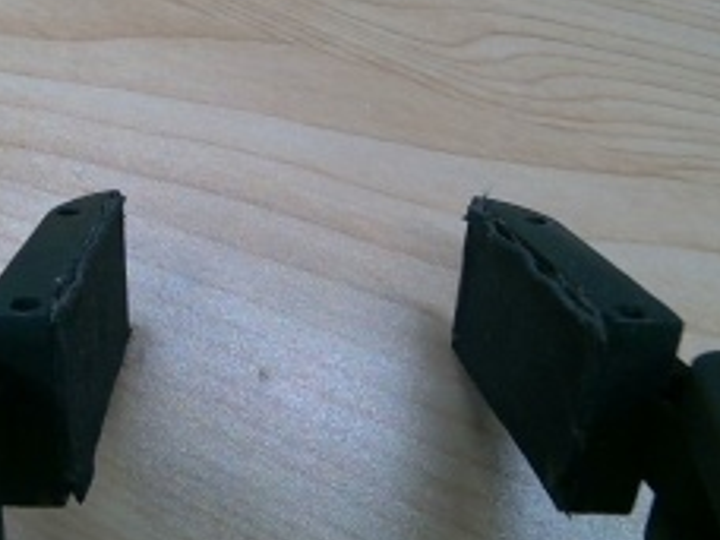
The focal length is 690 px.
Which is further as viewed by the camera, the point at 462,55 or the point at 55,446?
the point at 462,55

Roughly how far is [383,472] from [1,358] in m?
0.056

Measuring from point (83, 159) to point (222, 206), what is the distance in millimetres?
28

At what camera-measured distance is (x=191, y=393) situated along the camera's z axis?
0.100 metres

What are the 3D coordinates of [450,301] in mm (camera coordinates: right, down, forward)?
(14, 5, 117)

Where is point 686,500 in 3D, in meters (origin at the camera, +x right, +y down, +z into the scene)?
(0.029, 0.021, 0.070)

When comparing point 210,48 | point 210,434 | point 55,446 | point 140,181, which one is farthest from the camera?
point 210,48

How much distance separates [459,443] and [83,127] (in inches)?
3.43

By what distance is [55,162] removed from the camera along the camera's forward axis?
119mm

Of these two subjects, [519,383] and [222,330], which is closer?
[519,383]

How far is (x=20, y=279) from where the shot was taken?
0.219 feet

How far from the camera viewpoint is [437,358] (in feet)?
0.363

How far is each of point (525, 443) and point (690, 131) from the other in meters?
0.093

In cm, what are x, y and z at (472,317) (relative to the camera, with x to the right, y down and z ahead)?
(1.4, 0.6, 9.5)

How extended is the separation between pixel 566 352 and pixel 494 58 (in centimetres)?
9.4

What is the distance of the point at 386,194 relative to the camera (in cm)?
12.7

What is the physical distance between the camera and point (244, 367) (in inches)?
4.10

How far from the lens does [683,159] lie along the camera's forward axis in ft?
0.468

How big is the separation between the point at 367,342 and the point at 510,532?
0.105ft

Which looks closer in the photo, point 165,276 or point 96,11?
point 165,276

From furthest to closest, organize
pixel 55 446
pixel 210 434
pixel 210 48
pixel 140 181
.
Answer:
pixel 210 48
pixel 140 181
pixel 210 434
pixel 55 446

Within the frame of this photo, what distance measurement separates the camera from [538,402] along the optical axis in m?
0.081

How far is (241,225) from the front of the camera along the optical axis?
118mm
